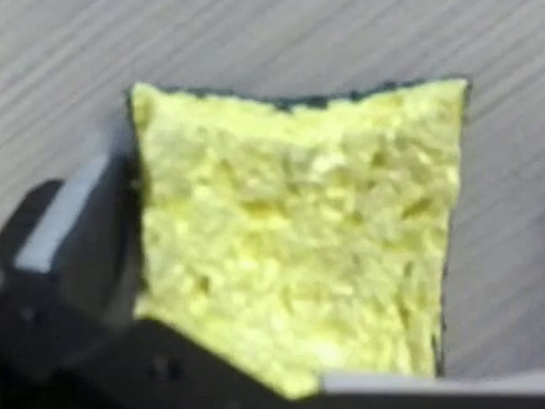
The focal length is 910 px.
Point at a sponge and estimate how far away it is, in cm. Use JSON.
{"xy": [298, 221], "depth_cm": 14.3}
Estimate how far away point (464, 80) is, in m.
0.148
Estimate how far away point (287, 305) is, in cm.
14.5
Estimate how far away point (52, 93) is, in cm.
15.0
